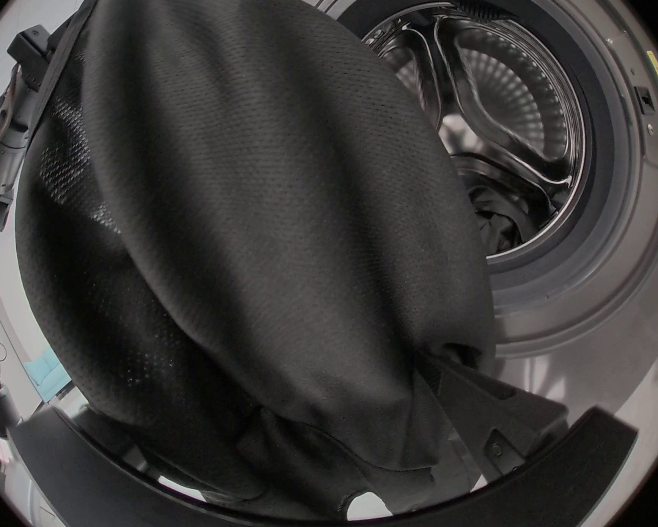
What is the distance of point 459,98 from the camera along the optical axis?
0.831 feet

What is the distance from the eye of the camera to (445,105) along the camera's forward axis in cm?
27.4

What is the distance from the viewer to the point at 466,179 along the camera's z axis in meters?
0.34

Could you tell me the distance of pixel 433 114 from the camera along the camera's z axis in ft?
0.98

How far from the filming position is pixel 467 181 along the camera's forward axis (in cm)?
34.3

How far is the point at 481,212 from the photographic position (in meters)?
0.24

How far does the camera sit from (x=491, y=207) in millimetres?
223

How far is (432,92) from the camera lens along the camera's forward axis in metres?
0.28

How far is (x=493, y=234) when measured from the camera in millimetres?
217

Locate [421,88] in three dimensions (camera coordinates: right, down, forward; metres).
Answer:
(0.191, -0.344, 0.284)
